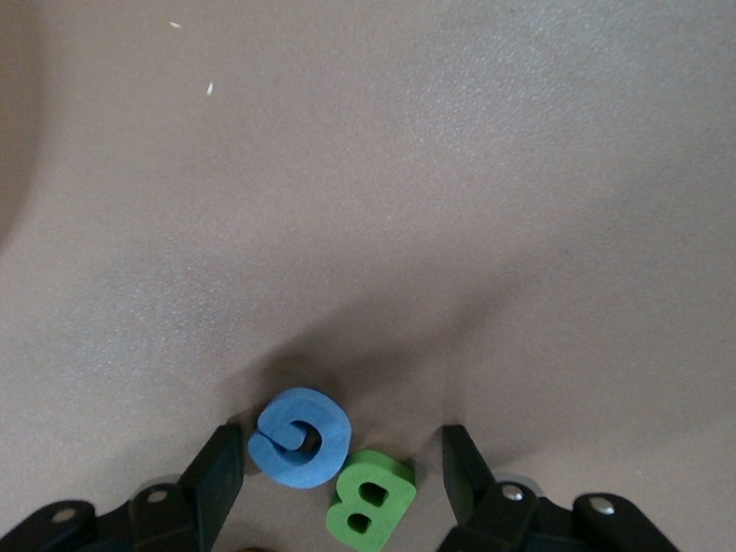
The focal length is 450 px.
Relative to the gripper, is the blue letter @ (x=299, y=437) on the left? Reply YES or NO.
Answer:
YES
